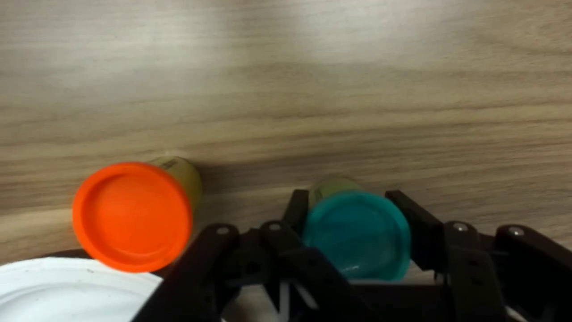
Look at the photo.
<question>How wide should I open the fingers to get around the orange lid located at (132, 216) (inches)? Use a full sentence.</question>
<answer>For the orange lid located at (132, 216), the width is 2.0 in.</answer>
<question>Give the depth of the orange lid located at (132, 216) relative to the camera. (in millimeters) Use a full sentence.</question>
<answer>The camera sees the orange lid located at (132, 216) at a depth of 147 mm.</answer>
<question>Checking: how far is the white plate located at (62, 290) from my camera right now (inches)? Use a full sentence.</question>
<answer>In this image, the depth of the white plate located at (62, 290) is roughly 8.0 in.</answer>
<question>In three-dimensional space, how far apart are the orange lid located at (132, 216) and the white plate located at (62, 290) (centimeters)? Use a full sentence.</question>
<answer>The estimated distance from the white plate located at (62, 290) to the orange lid located at (132, 216) is 10.6 cm.</answer>
